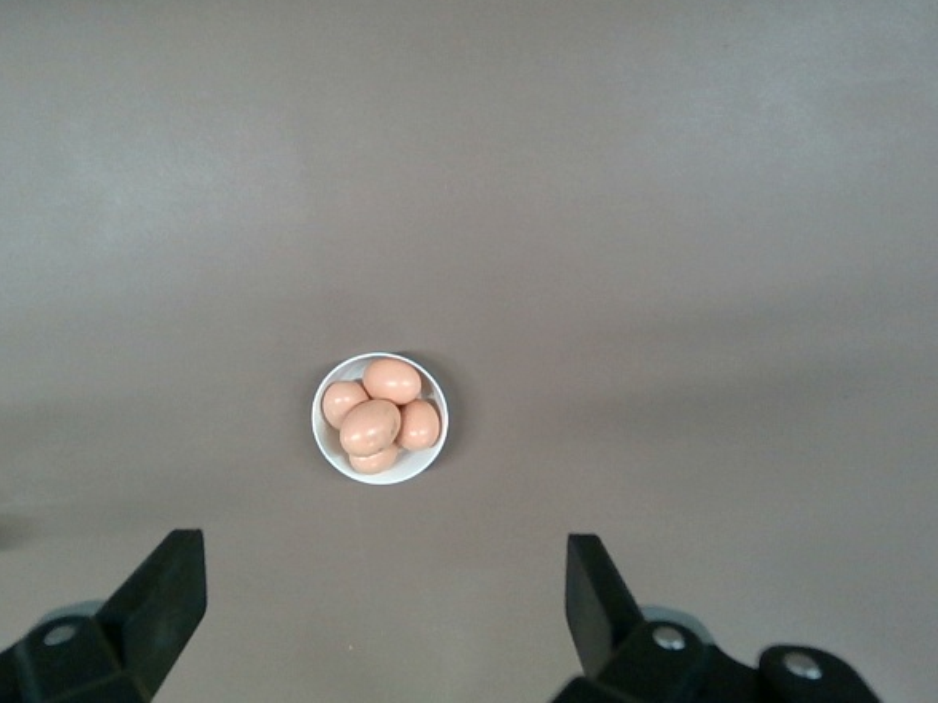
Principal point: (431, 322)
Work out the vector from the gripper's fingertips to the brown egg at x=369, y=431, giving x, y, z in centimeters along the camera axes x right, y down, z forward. -4.1, 3.0, 34.9
